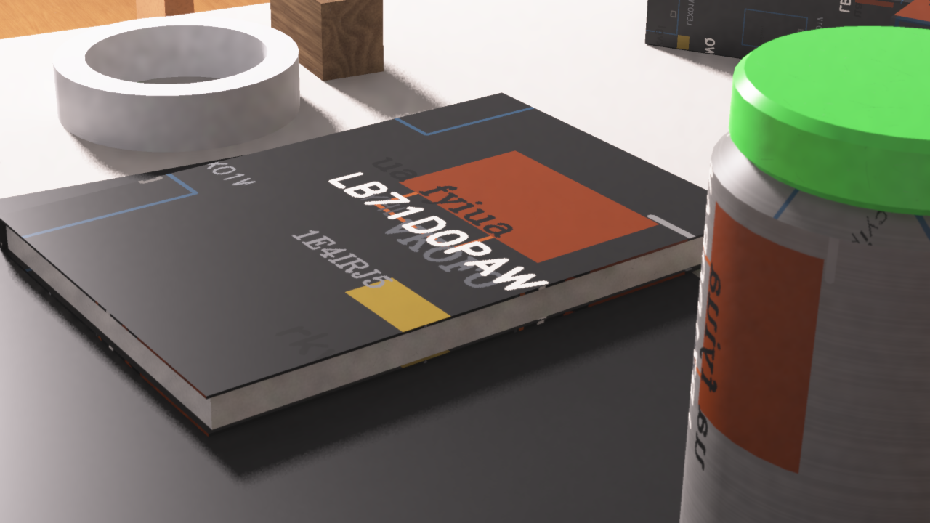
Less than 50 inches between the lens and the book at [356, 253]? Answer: Yep
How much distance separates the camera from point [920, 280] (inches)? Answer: Approximately 12.5 inches
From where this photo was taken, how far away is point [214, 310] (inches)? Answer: Approximately 20.8 inches
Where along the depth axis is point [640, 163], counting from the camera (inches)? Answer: Approximately 25.2 inches
